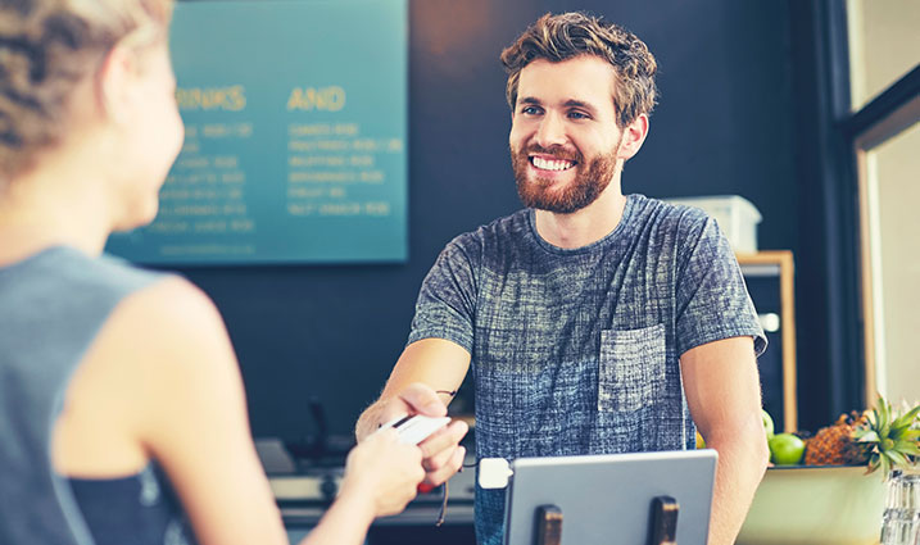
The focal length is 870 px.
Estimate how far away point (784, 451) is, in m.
1.409
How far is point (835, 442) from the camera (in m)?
1.352
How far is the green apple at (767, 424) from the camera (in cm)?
147.5
